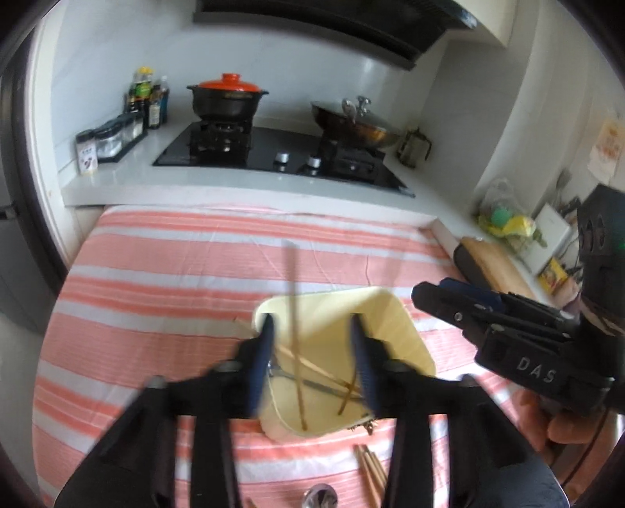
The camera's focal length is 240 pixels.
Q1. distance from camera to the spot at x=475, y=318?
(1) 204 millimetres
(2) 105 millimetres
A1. 2

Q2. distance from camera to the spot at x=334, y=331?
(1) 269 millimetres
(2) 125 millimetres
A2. 1

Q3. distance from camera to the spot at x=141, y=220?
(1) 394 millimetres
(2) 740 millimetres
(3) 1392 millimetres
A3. 1

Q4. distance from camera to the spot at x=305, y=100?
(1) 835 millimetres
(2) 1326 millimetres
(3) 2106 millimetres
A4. 1

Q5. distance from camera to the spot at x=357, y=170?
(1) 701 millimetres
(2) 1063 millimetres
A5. 1

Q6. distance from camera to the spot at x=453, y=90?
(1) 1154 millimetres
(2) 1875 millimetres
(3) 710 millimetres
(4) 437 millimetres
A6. 3

